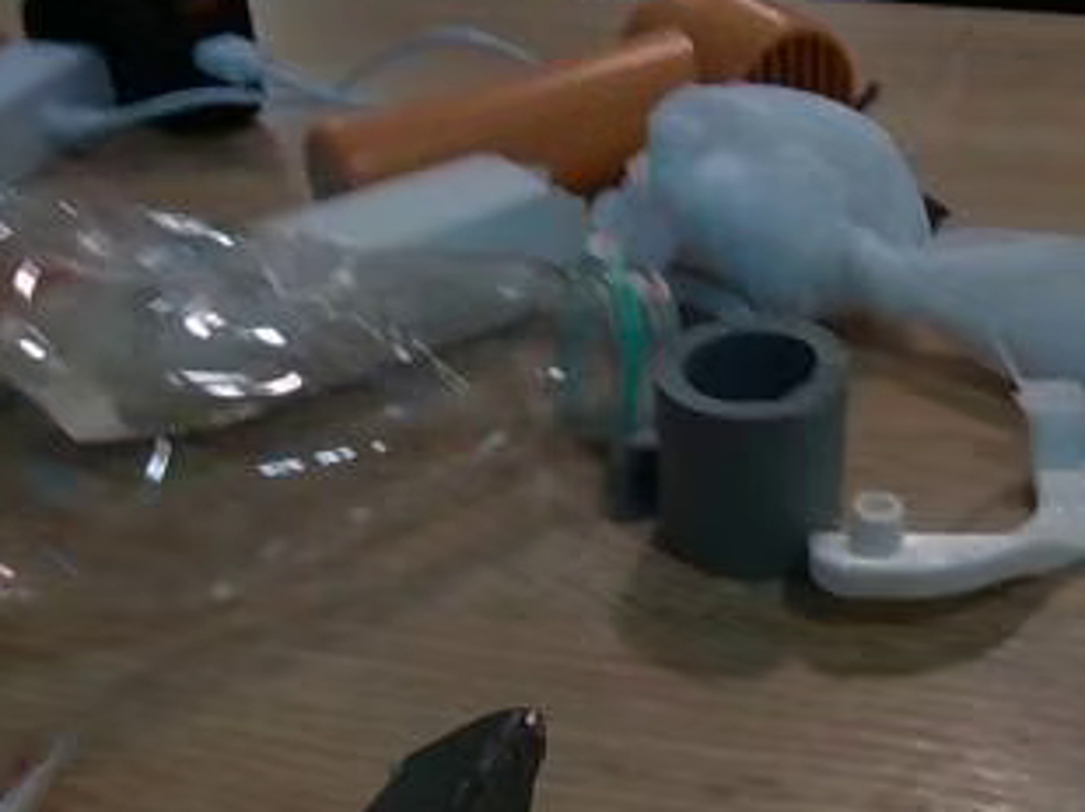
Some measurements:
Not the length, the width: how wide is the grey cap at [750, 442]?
Probably around 0.027 m.
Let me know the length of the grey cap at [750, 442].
Looks like 0.040 m.
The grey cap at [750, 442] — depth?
About 0.203 m.
